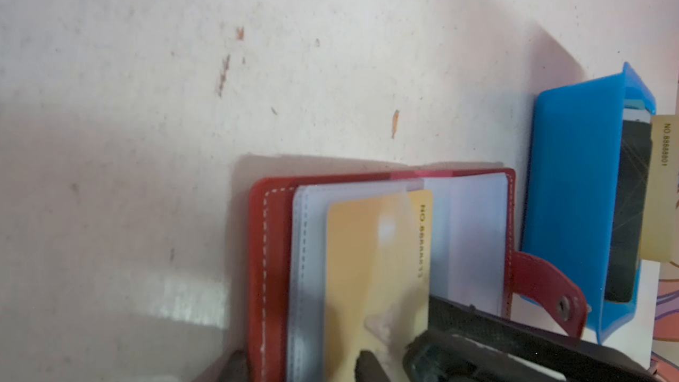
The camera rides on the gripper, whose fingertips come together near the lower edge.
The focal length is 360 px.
from the fingertips, is the small blue plastic tray located at column 574, row 190 under 10 in away
True or false? true
